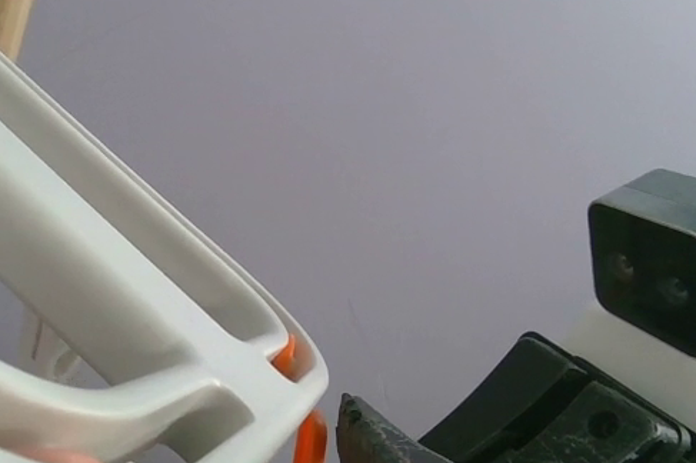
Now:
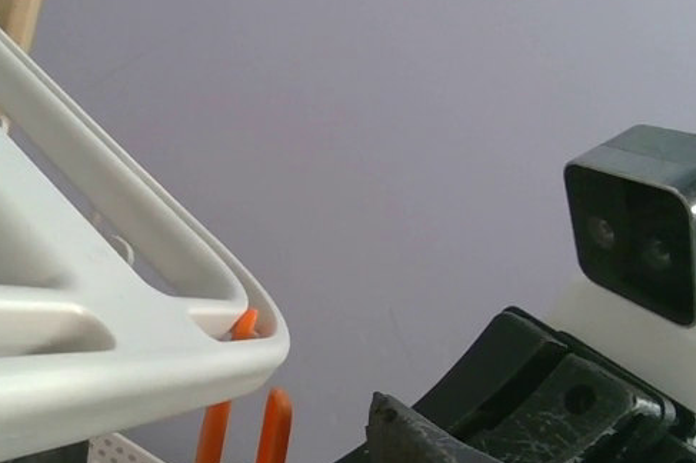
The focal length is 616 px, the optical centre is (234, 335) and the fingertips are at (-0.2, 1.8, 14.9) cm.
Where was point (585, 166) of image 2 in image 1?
[609, 206]
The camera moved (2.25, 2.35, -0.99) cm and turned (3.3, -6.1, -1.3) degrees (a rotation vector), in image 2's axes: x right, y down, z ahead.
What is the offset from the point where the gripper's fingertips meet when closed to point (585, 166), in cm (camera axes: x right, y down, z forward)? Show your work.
Same point in image 1: (609, 206)
Lens distortion: small
Without the rotation = (609, 206) rotated by (-3.3, 6.1, 1.3) degrees = (704, 244)
Disparity in x = 704 - 585 = 119 px
Pixels from centre = 704 - 234 = 470 px
Depth = (focal length * move right - pixels from centre * move ahead) / disparity = (616 * 2.25 - 470 * (-0.99)) / 119 = (1386 - (-465.3)) / 119 = 1851.3 / 119 = 15.6 cm
Right of the camera = (x - centre x) * depth / focal length = (585 - 234) * 15.6 / 616 = 8.9 cm
Down from the camera = (y - centre y) * depth / focal length = (166 - 335) * 15.6 / 616 = -4.3 cm
Offset = (right, down, depth) - fingertips = (8.9, -4.3, 15.6) - (-0.2, 1.8, 14.9) = (9.1, -6.1, 0.7) cm
Between the fingers? no
